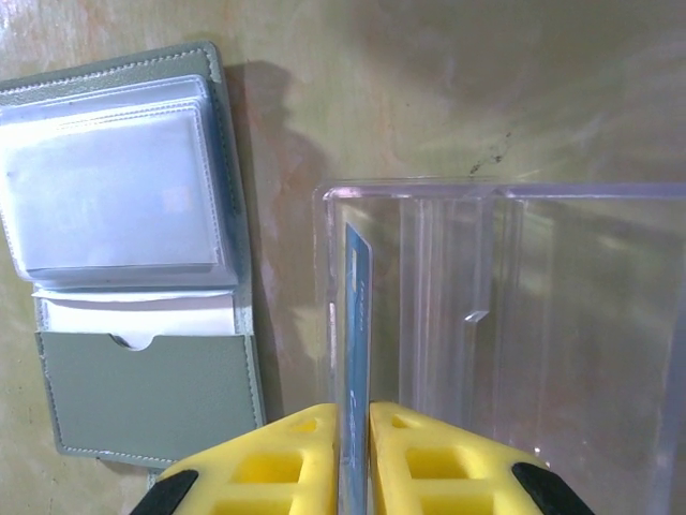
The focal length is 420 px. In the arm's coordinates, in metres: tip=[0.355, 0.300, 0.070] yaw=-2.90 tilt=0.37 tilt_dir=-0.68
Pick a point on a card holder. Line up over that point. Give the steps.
Card holder: pixel (151, 397)
Going straight down, the gripper lands at: (387, 343)
Error right in the image ≈ -0.095 m
Error up in the image ≈ -0.028 m
Image right, in the arm's axes = (cos(yaw), sin(yaw)) = (cos(-2.90), sin(-2.90)) = (-0.971, -0.239)
Image up, in the arm's axes = (-sin(yaw), cos(yaw)) = (0.239, -0.971)
Move = error right × image right + error up × image up = -0.095 × (-0.971, -0.239) + (-0.028) × (0.239, -0.971) = (0.086, 0.050) m
Goal = tip + move = (0.355, 0.300) + (0.086, 0.050) = (0.441, 0.350) m
Length of the move = √(0.086² + 0.050²) = 0.099 m
Lined up already (within 0.02 m)? 0.099 ≥ 0.02, so no
